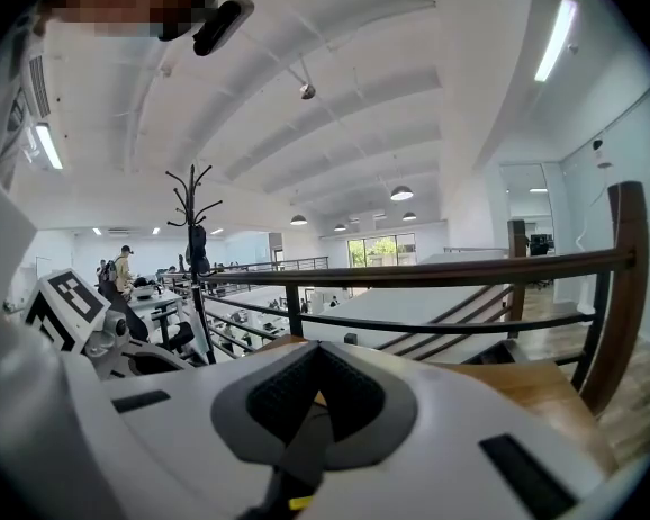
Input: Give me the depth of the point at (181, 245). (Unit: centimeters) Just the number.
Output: 527.4
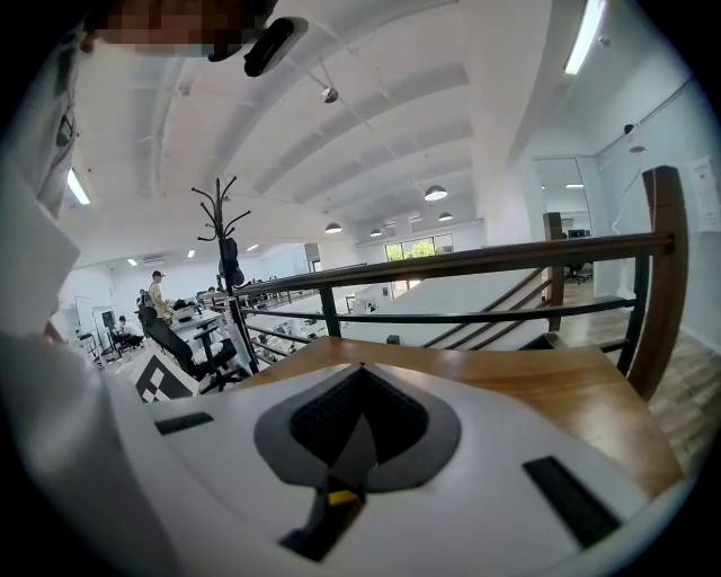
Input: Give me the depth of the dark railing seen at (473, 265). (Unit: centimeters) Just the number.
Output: 50.0
